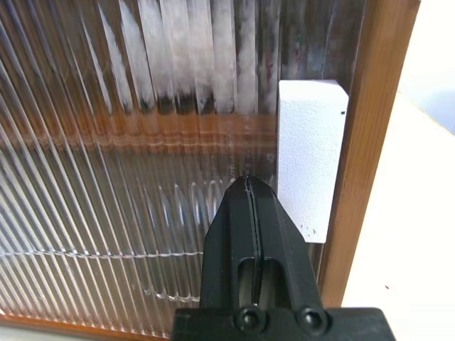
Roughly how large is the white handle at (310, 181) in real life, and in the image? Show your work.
True span: about 5.7 cm
Edges: (309, 242), (314, 80)
Apparent span = sqrt((314 - 309)^2 + (242 - 80)^2) = 162 px
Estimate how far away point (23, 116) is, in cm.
9.9
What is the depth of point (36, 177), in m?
0.115
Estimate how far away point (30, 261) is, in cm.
14.7
